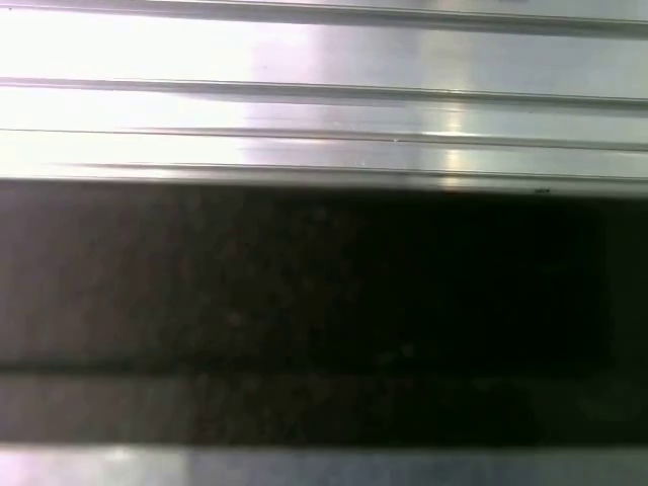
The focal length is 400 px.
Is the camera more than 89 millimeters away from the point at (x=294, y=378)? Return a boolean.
True

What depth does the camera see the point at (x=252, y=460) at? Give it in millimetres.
164 millimeters

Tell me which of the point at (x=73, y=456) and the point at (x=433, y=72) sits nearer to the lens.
The point at (x=73, y=456)

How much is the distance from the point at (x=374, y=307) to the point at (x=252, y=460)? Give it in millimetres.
82 millimeters

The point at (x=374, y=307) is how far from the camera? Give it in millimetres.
185 millimeters

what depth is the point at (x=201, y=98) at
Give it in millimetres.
196 millimeters

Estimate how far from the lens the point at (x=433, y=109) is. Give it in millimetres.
201 millimeters

